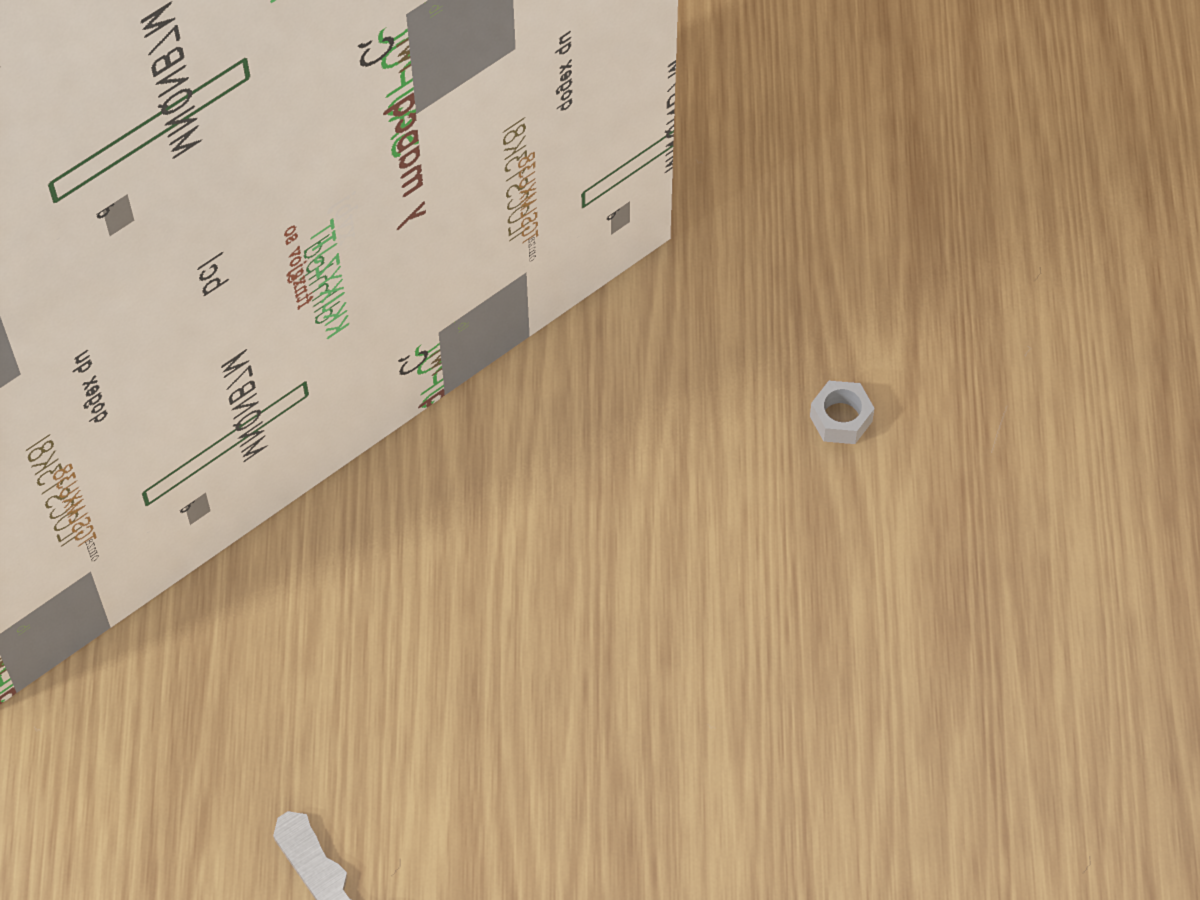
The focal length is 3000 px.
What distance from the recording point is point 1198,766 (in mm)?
666

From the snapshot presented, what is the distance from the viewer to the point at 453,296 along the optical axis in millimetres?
676

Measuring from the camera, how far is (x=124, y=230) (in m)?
0.57

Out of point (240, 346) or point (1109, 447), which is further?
point (1109, 447)

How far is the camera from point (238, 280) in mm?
608

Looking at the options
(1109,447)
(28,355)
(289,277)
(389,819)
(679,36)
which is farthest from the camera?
(679,36)

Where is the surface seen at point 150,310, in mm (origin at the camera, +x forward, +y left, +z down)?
(594, 89, -28)

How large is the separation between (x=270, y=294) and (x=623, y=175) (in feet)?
0.34

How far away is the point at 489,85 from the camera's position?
618mm

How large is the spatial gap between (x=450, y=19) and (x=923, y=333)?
17.8cm

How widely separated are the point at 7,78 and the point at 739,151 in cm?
27.2

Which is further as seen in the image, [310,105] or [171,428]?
[171,428]

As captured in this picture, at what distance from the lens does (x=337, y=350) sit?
2.159ft

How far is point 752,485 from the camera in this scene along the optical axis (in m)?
0.70

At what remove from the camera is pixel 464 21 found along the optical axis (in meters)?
0.59

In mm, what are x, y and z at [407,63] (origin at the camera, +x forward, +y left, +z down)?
(590, 38, -76)

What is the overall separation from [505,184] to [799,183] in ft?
0.36

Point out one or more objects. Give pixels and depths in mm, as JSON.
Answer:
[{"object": "nut", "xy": [848, 397], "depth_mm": 707}]
